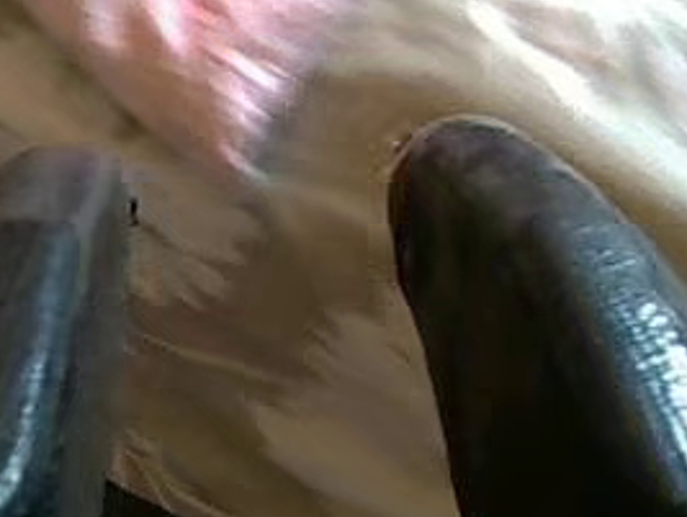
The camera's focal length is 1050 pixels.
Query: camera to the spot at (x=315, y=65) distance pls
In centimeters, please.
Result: Approximately 30.0 centimeters
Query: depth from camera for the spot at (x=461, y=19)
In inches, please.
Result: Approximately 12.1 inches
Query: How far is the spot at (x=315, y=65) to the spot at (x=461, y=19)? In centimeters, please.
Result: Approximately 4.7 centimeters
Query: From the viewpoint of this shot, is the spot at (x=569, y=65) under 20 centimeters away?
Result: Nope
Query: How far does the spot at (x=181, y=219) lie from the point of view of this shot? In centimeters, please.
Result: Approximately 30.5 centimeters
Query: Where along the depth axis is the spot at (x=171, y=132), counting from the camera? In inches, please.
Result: Approximately 11.2 inches
